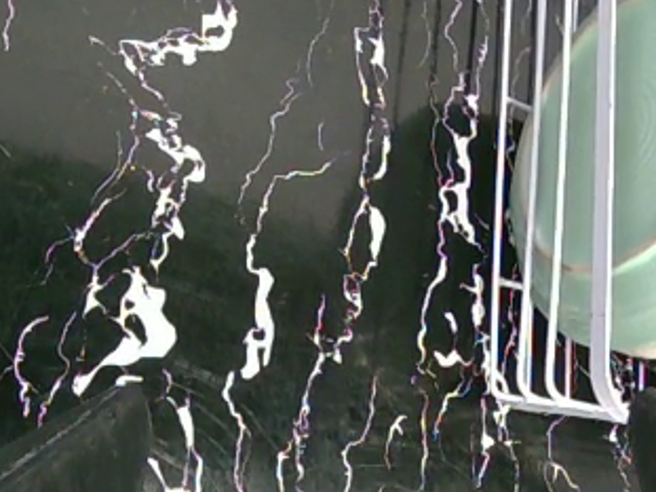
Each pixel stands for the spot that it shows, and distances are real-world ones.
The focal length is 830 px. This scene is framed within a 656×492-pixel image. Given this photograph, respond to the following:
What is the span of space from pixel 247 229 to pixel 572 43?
0.187m

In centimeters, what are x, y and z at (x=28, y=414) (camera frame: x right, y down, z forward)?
(-11.8, 6.7, 33.2)

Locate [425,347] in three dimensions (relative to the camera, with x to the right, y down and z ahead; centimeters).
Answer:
(5.1, 5.3, 42.8)

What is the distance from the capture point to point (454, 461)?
0.420 metres

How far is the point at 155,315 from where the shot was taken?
365mm

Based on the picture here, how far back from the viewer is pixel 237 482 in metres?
0.365

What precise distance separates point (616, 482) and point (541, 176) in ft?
0.650

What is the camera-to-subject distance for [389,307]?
423mm

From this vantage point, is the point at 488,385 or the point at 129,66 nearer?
the point at 129,66

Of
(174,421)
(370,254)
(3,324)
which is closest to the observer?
(3,324)

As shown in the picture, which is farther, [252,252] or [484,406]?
[484,406]

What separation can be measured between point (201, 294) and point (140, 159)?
6.6 centimetres

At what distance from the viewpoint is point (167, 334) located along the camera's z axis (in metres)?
0.365

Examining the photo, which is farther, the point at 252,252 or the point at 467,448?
the point at 467,448

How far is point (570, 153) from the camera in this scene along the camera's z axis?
1.279 ft

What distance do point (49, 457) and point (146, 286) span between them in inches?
10.20

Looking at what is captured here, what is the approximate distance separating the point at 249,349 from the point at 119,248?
0.073 meters

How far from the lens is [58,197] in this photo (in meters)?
0.358

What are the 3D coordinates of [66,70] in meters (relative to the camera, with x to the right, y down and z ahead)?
(-0.112, -0.075, 0.372)

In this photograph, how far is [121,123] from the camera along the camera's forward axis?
37.8 cm

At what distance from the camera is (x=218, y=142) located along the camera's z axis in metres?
0.399

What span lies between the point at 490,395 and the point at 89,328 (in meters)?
0.214

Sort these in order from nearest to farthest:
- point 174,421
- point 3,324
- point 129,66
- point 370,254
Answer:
point 3,324, point 174,421, point 129,66, point 370,254
